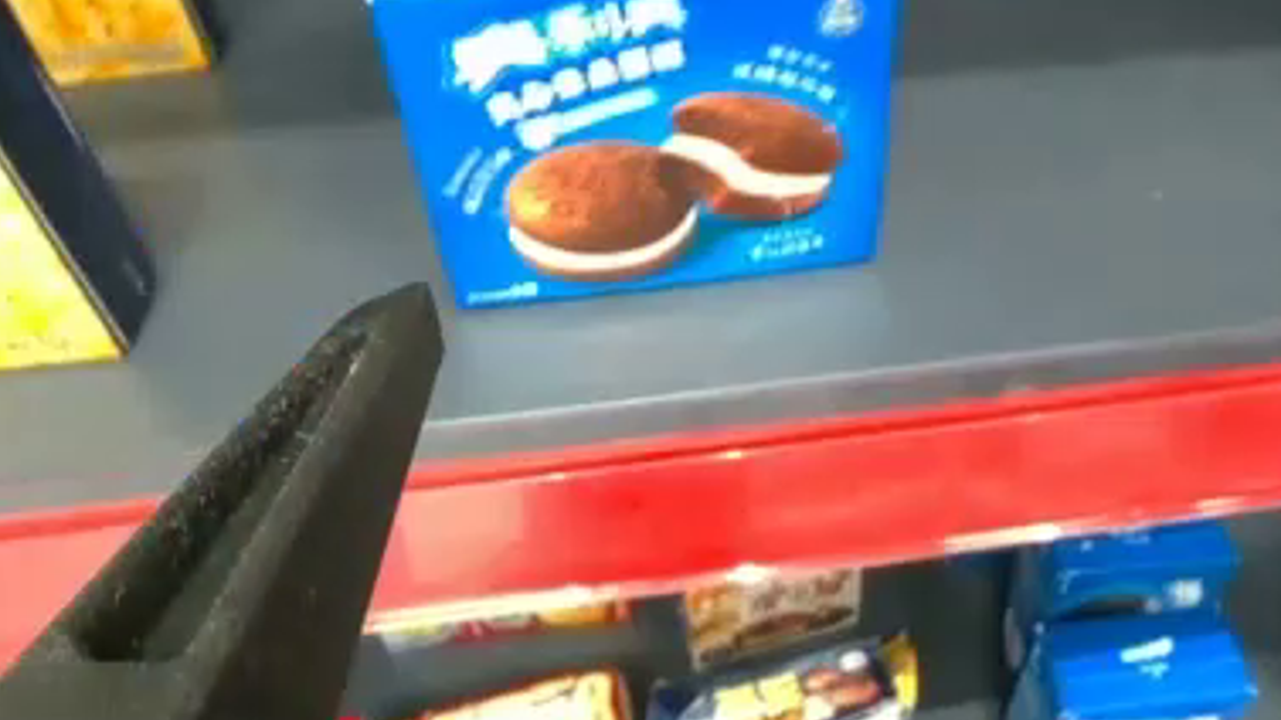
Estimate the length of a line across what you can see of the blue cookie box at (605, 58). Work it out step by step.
Actual size ~ 10.8 cm
Opposite edges: (387, 74), (892, 39)
Size in the image = sqrt((892 - 387)**2 + (74 - 39)**2) = 506 px
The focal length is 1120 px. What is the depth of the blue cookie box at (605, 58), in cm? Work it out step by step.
Distance = focal length * actual size / size in the image = 1120 * 10.8 / 506 = 23.9 cm
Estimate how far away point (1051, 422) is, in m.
0.271
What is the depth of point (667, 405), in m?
0.264
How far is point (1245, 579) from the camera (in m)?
0.696
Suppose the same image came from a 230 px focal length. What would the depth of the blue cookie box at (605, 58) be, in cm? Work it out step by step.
Distance = focal length * actual size / size in the image = 230 * 10.8 / 506 = 4.9 cm
